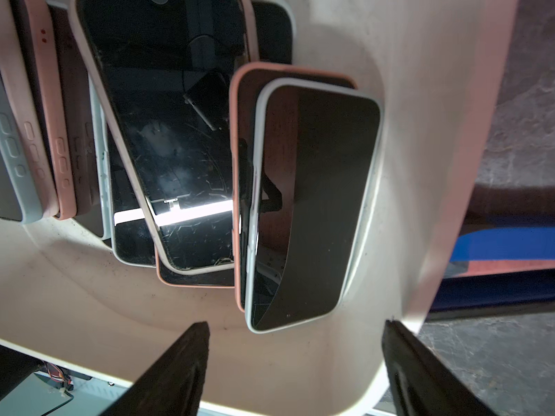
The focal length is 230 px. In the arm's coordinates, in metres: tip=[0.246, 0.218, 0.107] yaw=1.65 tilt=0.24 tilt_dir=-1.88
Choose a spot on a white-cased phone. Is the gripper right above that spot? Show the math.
White-cased phone: pixel (317, 202)
Spot straight below the gripper: (317, 242)
Error right in the picture ≈ -0.002 m
Error up in the picture ≈ 0.028 m
Picture right, in the arm's axes = (cos(yaw), sin(yaw)) = (cos(1.65), sin(1.65)) = (-0.079, 0.997)
Picture up, in the arm's axes = (-sin(yaw), cos(yaw)) = (-0.997, -0.079)
Move = error right · picture right + error up · picture up = -0.002 · (-0.079, 0.997) + 0.028 · (-0.997, -0.079) = (-0.028, -0.004) m
Target = tip + move = (0.246, 0.218) + (-0.028, -0.004) = (0.218, 0.214) m
Length of the move = √((-0.028)² + (-0.004)²) = 0.028 m
Lined up (within 0.02 m)? 0.028 ≥ 0.02, so no
